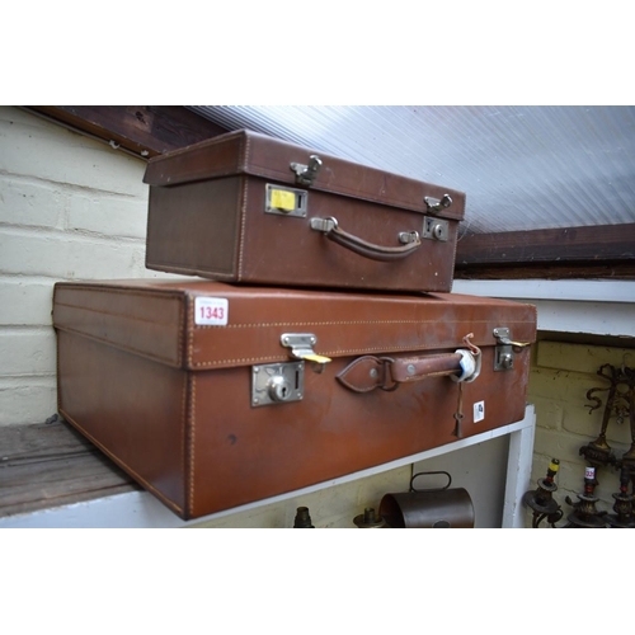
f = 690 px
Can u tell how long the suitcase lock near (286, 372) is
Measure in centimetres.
9.7
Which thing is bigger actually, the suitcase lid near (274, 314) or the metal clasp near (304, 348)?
suitcase lid
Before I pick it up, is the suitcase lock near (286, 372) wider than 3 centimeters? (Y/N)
Y
